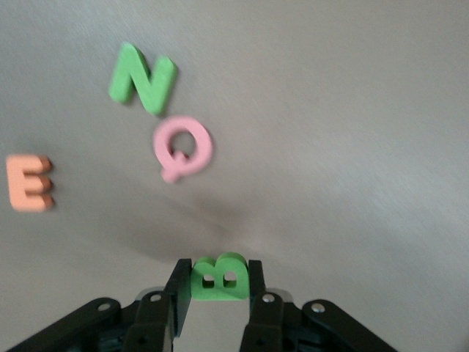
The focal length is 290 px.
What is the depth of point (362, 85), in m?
0.167
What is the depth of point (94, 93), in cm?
16.5
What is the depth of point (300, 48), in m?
0.163
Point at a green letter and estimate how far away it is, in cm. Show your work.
Pixel: (154, 89)
Endpoints: (114, 69), (171, 89)
Apparent size = √((171 - 114)² + (89 - 69)²) = 60 px
Physical size ≈ 3.2 cm
Depth = focal length · physical size / apparent size = 290 · 3.2 / 60 = 15.5 cm
